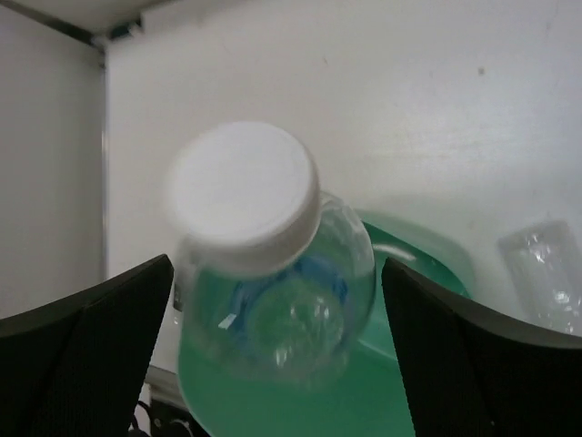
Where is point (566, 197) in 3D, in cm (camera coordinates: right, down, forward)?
(29.6, -2.9, 37.7)

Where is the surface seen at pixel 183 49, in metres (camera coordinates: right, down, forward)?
(-0.198, -0.319, 0.648)

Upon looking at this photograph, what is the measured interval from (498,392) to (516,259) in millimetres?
401

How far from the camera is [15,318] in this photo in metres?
0.08

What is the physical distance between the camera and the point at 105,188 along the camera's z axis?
77.6cm

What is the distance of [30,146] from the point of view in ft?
2.32

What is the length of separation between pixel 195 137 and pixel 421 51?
0.39m

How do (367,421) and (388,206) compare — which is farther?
(388,206)

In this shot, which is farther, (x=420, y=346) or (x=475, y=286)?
(x=475, y=286)

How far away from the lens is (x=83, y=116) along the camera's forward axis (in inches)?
31.32

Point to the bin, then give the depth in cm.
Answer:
(436, 264), 44.1 cm

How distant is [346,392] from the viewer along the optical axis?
0.37m

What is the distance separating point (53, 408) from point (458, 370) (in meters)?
0.09

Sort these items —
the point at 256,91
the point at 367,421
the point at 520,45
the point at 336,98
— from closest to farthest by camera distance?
the point at 367,421, the point at 520,45, the point at 336,98, the point at 256,91

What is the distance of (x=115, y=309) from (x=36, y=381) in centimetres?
3.2

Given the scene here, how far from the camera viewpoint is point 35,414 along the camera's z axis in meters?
0.07

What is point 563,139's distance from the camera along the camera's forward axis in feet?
1.24

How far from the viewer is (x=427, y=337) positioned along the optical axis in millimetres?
100

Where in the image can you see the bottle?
[273, 273]
